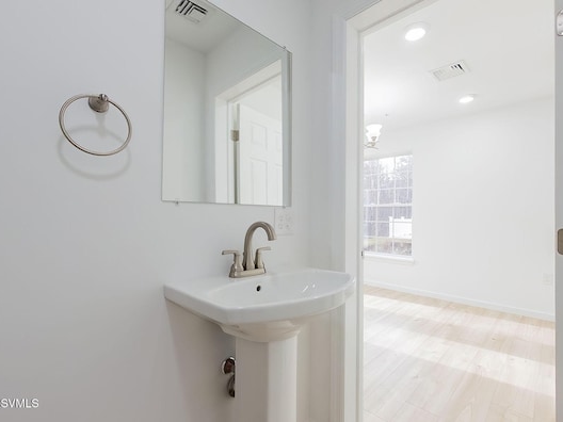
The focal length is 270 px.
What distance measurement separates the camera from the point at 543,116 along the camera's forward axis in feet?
9.16

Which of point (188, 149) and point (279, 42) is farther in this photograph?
point (279, 42)

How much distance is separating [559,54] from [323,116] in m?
0.89

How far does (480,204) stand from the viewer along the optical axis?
10.6 feet

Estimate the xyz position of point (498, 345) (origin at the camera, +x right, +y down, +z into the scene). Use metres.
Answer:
(1.87, 1.16, 2.26)

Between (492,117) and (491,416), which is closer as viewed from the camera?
(491,416)

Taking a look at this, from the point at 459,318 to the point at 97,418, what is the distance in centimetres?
327

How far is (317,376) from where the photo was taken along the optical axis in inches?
55.3

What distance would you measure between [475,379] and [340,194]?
1.65 meters

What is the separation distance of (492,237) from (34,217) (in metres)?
3.98

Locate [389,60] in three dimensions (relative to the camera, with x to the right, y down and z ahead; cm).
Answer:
(88, -122, 217)

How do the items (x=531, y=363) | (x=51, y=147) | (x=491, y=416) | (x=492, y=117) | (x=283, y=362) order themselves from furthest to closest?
(x=492, y=117), (x=531, y=363), (x=491, y=416), (x=283, y=362), (x=51, y=147)

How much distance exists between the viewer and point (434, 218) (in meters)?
3.62

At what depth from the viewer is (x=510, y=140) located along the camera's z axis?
3.00 m

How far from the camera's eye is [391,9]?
48.9 inches

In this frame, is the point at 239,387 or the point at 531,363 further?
the point at 531,363

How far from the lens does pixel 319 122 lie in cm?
144

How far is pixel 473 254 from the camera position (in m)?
3.29

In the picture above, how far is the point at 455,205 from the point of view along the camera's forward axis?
342 cm

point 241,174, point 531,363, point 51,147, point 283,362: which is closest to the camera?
point 51,147

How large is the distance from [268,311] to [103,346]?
1.72 ft

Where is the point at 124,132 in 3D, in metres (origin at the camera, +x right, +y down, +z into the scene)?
(-0.50, -0.25, 0.90)

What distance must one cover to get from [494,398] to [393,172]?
10.2 ft
